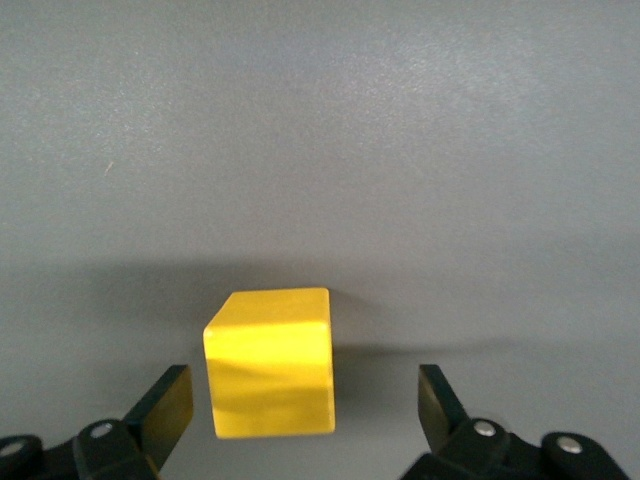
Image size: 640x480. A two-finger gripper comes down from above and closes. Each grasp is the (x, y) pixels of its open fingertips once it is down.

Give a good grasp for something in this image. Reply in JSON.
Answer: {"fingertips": [[202, 356], [353, 347]]}

